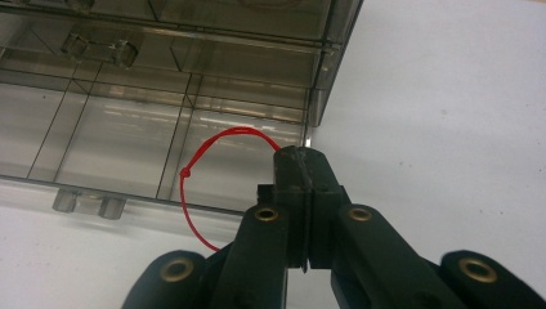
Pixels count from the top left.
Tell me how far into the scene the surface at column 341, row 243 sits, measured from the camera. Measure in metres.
0.070 metres
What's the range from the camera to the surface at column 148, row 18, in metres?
0.119 metres
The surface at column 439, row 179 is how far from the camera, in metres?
0.170 metres
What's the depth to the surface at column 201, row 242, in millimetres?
154 millimetres
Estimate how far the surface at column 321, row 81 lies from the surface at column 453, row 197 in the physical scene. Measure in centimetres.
10.8 centimetres
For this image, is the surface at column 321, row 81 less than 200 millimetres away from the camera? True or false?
True
